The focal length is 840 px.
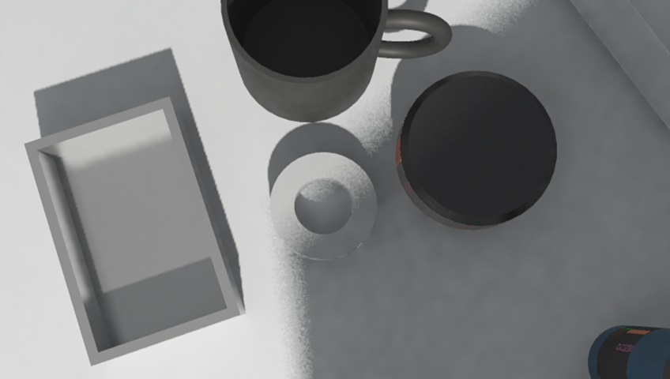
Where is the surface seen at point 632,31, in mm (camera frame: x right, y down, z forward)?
(166, -88, 468)

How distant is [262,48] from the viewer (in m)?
0.484

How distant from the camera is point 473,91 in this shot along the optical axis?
0.452 metres

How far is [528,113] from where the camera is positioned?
45.1 cm

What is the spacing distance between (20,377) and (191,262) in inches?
4.42

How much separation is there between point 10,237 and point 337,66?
0.683ft

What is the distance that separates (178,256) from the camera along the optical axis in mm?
468

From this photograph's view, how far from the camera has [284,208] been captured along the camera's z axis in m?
0.457

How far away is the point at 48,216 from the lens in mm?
440

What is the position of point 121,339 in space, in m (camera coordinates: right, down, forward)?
(-0.117, 0.083, 0.462)

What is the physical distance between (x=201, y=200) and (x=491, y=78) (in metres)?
0.169

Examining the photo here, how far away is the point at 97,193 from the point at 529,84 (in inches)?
10.06

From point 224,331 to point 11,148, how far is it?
0.160 metres

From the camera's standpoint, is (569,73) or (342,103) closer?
(342,103)

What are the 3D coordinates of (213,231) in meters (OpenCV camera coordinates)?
(-0.064, 0.022, 0.442)

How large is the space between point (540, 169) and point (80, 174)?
255mm

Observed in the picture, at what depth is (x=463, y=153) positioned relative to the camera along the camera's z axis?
0.447 metres

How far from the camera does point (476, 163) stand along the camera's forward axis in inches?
17.58

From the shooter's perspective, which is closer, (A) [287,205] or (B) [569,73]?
(A) [287,205]

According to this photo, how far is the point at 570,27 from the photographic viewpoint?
1.622 feet
